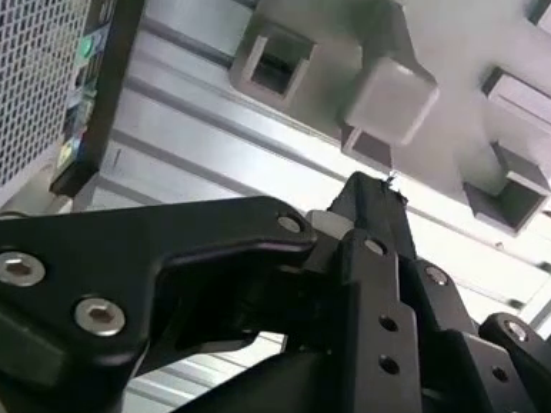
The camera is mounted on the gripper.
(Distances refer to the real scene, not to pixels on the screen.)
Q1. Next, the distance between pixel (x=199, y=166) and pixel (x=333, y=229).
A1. Pixel (x=199, y=166) and pixel (x=333, y=229) sit about 275 millimetres from each other.

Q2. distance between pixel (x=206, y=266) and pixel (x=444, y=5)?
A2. A string stretched from pixel (x=206, y=266) to pixel (x=444, y=5) would measure 277 millimetres.

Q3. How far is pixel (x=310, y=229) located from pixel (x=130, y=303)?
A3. From pixel (x=310, y=229) to pixel (x=130, y=303) it is 49 millimetres.

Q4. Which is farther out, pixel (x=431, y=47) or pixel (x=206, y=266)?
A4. Between pixel (x=431, y=47) and pixel (x=206, y=266), the greater distance from the camera belongs to pixel (x=431, y=47).

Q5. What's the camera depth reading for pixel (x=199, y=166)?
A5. From where the picture was taken, pixel (x=199, y=166) is about 397 millimetres away.

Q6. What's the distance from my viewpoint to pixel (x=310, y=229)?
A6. From the lens, pixel (x=310, y=229) is about 117 millimetres away.

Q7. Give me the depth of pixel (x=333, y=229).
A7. Pixel (x=333, y=229) is at a depth of 132 millimetres.

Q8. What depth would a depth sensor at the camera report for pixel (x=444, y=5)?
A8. In camera coordinates, pixel (x=444, y=5) has a depth of 319 millimetres.

